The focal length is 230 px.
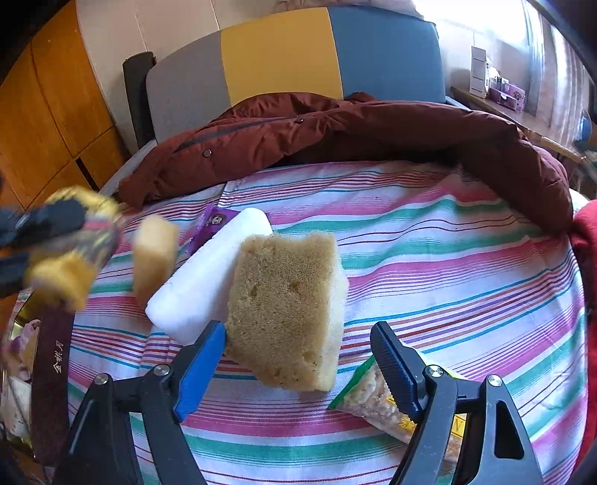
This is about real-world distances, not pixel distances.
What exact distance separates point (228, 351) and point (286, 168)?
24.0 centimetres

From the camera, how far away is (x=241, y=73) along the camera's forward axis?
55.5cm

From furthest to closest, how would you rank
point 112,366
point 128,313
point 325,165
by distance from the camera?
point 325,165 > point 128,313 > point 112,366

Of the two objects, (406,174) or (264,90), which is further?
(264,90)

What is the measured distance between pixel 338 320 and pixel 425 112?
0.239 metres

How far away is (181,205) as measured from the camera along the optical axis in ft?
0.883

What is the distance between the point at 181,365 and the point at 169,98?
968mm

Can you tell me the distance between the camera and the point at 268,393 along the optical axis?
0.414 feet

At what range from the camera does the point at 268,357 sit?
101mm

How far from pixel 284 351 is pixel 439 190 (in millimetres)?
217

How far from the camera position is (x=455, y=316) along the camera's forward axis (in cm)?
13.7

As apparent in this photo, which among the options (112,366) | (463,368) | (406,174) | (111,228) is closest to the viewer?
(111,228)

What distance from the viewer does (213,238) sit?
0.443ft

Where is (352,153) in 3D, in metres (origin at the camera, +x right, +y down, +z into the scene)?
(0.072, -0.141, 0.268)

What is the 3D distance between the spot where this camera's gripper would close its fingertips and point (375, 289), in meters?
0.064

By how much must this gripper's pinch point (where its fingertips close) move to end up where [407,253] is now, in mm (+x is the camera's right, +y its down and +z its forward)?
(87, -43, 39)

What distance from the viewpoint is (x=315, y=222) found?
8.26 inches

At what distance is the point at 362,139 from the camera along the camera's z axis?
248 mm

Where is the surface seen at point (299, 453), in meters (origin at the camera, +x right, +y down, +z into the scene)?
(0.001, 0.112, 0.100)

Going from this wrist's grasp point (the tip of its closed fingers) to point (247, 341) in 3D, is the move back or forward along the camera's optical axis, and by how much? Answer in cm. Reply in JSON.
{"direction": "back", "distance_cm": 2.3}

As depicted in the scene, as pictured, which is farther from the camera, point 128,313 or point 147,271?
point 128,313

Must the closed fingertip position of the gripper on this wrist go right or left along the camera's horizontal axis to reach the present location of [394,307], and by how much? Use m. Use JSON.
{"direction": "right", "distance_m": 0.067}

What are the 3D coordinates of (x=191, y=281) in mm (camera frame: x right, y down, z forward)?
(-58, 11, 117)

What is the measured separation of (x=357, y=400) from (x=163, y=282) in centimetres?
16.4

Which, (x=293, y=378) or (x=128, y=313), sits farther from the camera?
(x=128, y=313)

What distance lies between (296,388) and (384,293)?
0.306 ft

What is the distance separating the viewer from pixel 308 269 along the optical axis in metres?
0.113
